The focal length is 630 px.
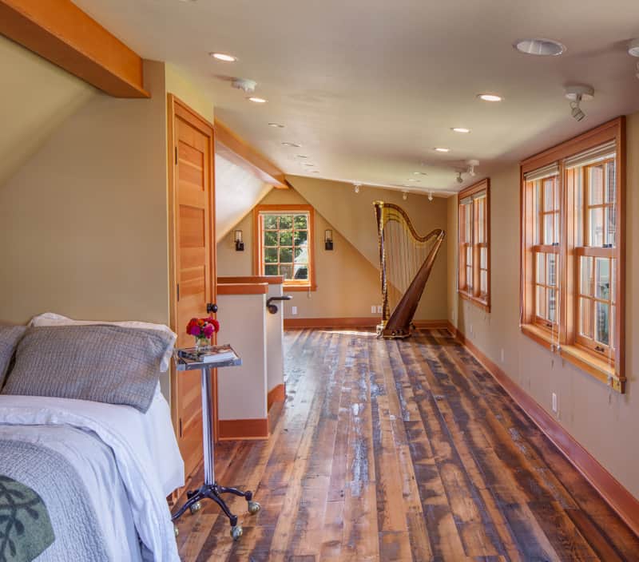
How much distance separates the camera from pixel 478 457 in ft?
13.4

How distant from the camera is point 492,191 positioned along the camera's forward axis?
6.61 meters

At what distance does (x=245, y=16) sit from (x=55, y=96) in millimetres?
1264

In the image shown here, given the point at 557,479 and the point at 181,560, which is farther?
the point at 557,479

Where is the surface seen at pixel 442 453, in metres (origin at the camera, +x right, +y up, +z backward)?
(0.81, -1.15, -4.18)

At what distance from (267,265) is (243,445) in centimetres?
632

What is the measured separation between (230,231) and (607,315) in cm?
745

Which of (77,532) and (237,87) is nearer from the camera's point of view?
(77,532)

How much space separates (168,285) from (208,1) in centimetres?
160

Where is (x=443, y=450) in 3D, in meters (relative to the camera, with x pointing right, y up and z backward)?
(0.84, -1.14, -4.24)

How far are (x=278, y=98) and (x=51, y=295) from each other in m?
1.73

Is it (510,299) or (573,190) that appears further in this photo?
(510,299)

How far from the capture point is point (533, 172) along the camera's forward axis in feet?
16.5

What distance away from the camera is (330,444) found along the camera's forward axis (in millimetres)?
4422

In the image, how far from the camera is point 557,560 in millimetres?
2754

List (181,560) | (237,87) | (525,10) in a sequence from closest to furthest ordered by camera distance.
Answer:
(525,10), (181,560), (237,87)

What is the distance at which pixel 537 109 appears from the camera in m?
3.26

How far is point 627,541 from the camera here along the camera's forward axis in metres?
2.93

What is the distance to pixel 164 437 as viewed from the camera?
308 cm

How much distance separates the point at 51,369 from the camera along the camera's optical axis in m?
2.74

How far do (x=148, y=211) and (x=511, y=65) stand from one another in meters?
1.96

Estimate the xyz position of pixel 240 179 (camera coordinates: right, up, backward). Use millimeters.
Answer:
(-1025, 1313, -8117)

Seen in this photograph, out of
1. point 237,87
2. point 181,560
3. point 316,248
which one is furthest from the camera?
point 316,248
